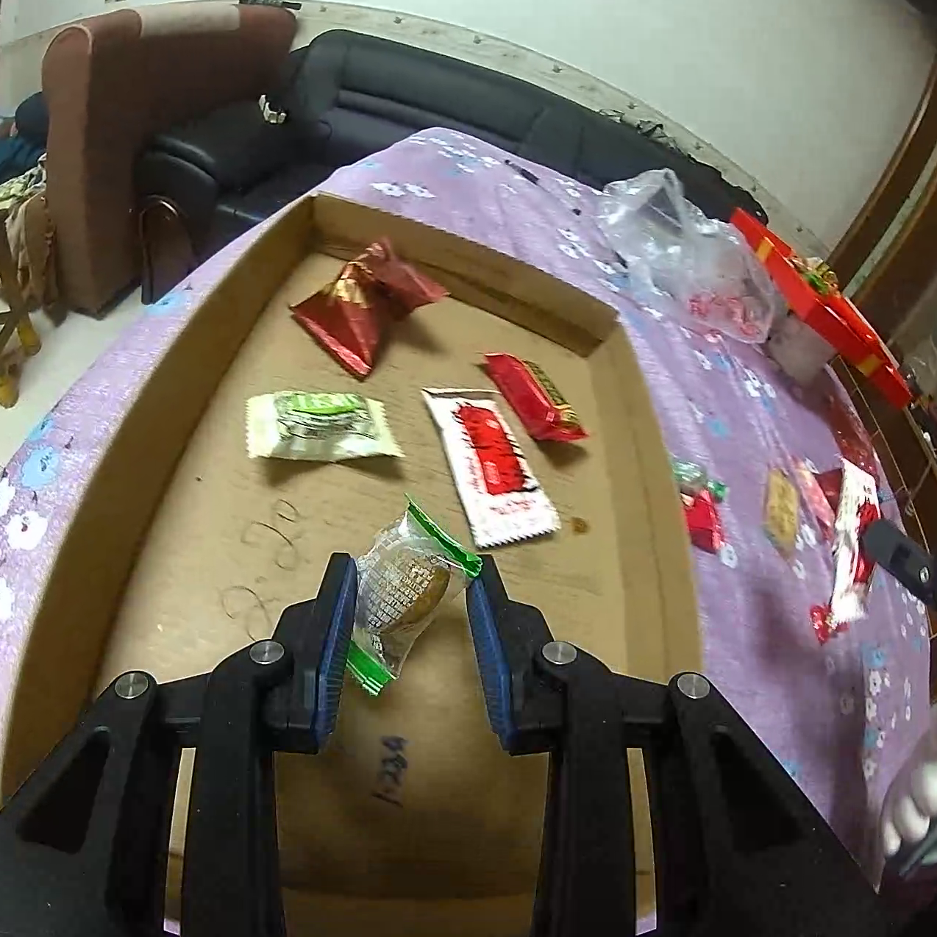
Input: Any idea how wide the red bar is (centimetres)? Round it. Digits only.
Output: 2
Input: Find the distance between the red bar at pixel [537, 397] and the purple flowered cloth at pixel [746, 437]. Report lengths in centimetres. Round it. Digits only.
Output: 24
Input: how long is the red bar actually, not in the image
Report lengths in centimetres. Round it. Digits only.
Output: 6
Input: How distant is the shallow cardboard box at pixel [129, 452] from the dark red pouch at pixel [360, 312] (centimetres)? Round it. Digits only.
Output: 12
